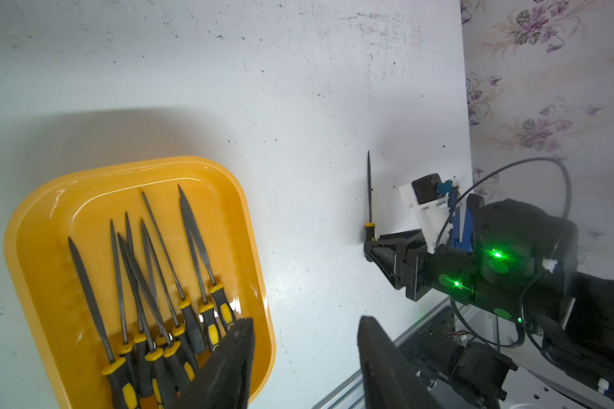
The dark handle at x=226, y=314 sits 23 centimetres from the gripper's fingertips.
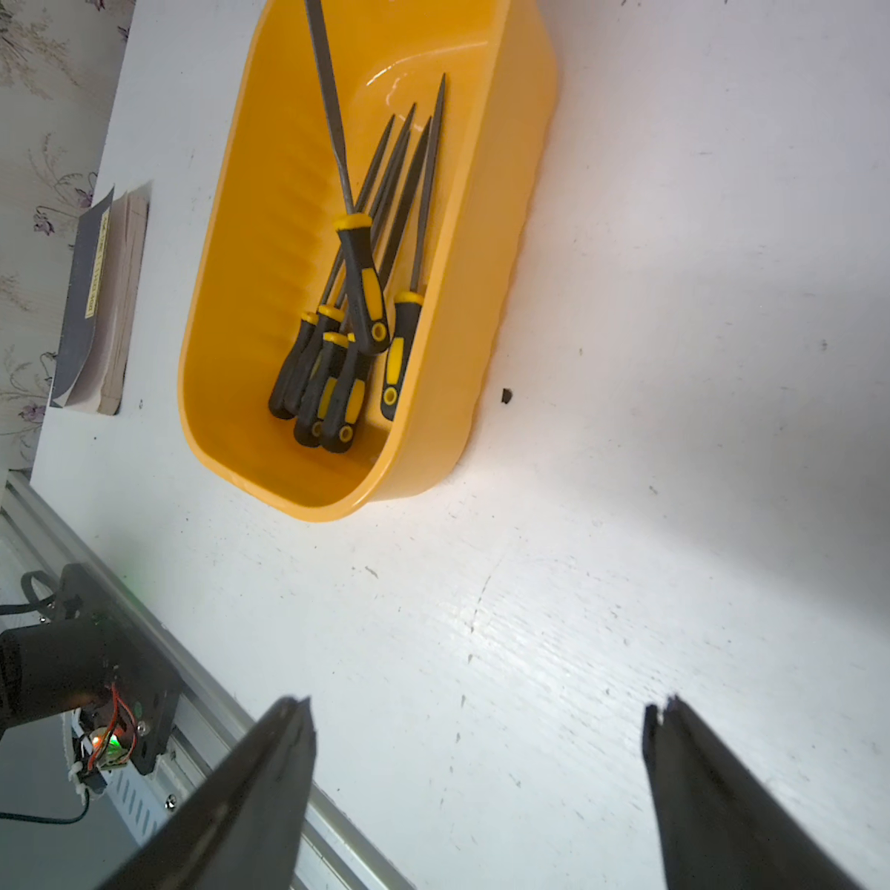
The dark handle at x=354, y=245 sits 21 centimetres from the gripper's fingertips.
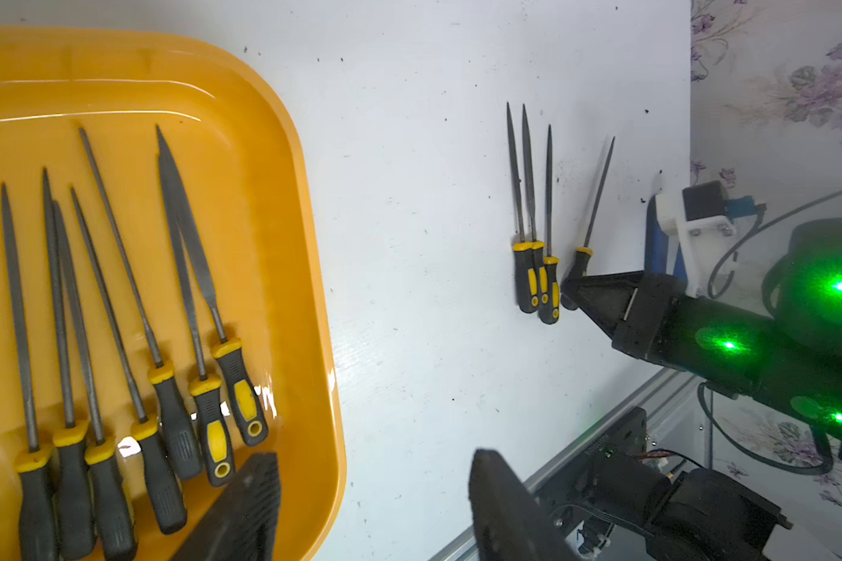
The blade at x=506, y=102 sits 32 centimetres from the gripper's fingertips.
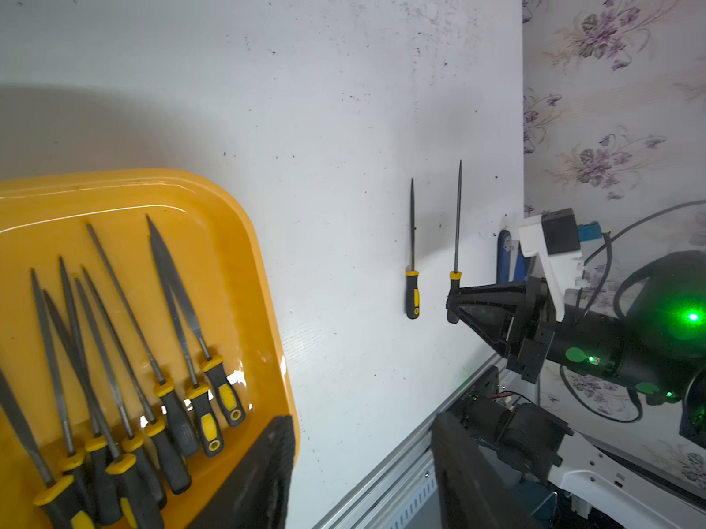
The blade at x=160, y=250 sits 21 centimetres from the gripper's fingertips.
